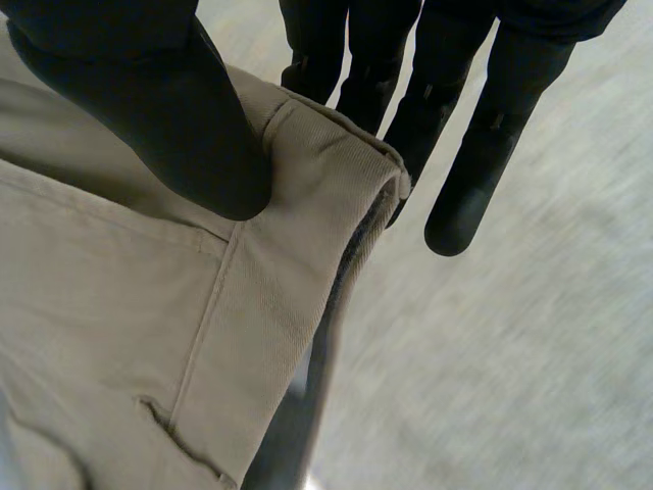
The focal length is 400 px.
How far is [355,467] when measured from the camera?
595 millimetres

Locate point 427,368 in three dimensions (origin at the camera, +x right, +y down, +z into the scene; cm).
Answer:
(15.2, 18.5, 58.7)

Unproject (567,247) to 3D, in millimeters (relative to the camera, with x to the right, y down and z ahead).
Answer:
(342, 8, 558)

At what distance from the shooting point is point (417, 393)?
0.585 meters

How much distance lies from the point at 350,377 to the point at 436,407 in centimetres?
13.1

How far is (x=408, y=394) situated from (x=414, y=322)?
10.6 centimetres

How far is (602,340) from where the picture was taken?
53.0 cm

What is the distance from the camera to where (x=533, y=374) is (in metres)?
0.547

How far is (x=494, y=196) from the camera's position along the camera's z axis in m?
0.596

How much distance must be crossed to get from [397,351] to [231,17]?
67.9cm

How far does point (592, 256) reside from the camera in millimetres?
548

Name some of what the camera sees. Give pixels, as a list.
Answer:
- beige cloth (154, 305)

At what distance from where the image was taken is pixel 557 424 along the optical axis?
530mm

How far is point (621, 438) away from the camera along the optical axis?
20.03 inches

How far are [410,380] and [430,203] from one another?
10.49 inches
